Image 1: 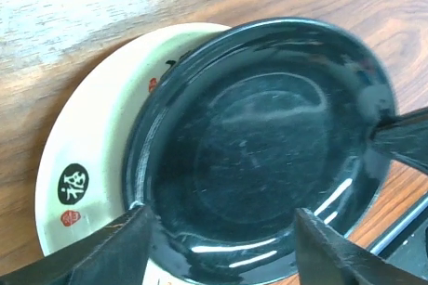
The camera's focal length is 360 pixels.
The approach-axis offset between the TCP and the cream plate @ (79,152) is 15 millimetres.
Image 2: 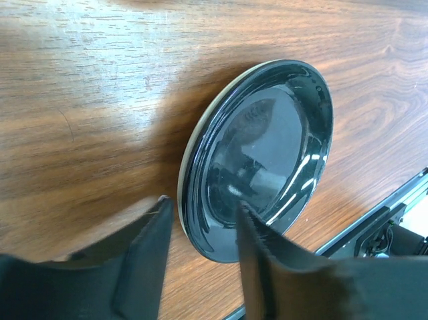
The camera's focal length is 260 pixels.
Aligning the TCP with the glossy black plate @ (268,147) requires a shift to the right.
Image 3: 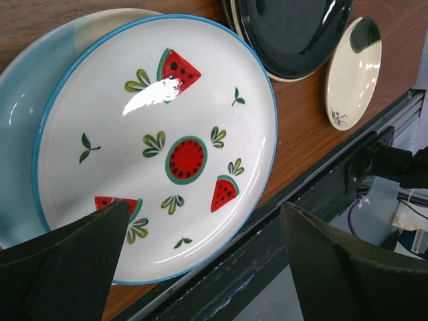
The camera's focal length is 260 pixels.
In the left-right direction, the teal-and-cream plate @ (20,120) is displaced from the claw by 100 millimetres to the left.
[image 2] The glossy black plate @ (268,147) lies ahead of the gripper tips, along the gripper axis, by 56 millimetres.
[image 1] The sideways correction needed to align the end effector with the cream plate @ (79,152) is 55 millimetres to the left.
